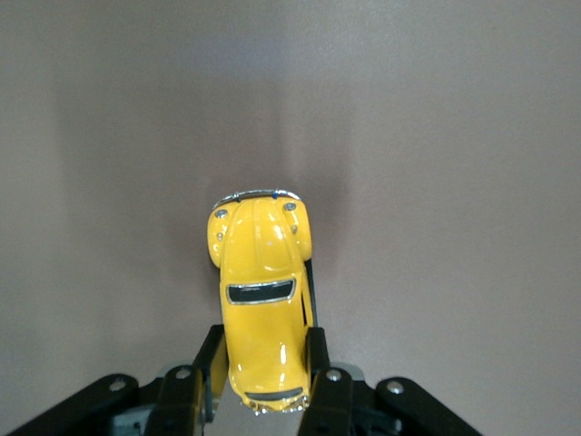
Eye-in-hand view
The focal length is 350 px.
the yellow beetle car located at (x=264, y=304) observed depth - 14.0 centimetres.
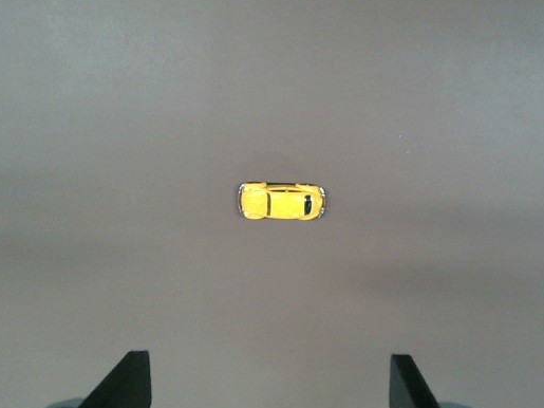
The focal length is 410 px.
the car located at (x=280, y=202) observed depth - 51.1 centimetres.
